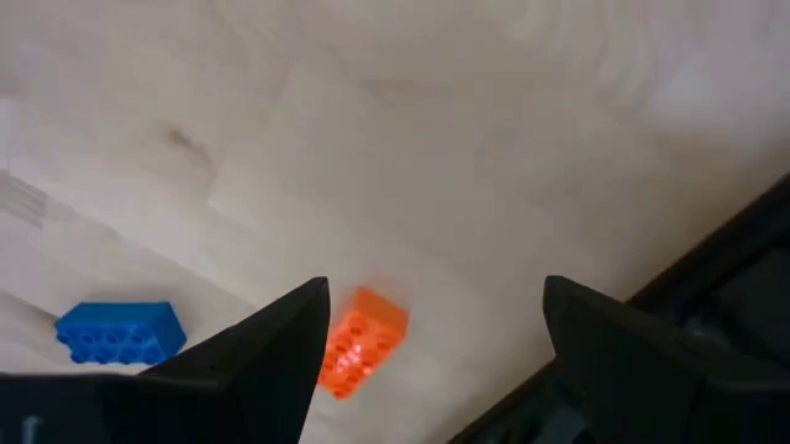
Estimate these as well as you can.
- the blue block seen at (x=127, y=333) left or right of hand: left
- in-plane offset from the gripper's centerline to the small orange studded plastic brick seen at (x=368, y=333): 0.03 metres left, 0.07 metres down
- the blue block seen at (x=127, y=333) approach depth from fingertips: 0.10 metres
